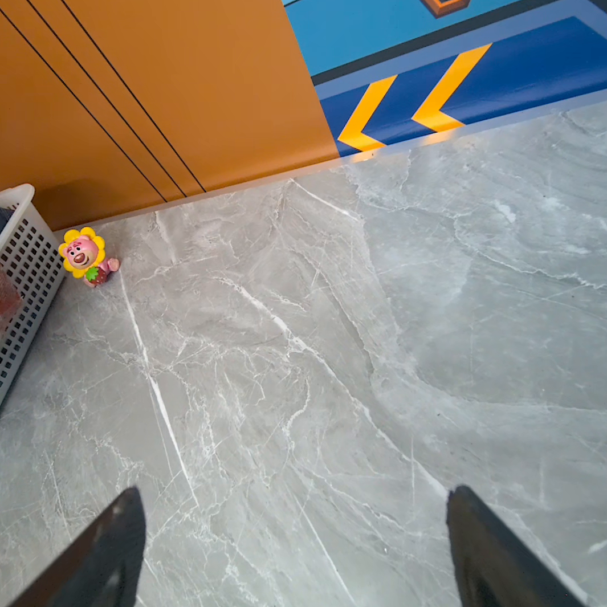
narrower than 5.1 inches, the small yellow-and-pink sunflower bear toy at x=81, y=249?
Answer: yes
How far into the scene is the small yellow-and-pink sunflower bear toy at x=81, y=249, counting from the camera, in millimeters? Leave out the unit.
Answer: 466
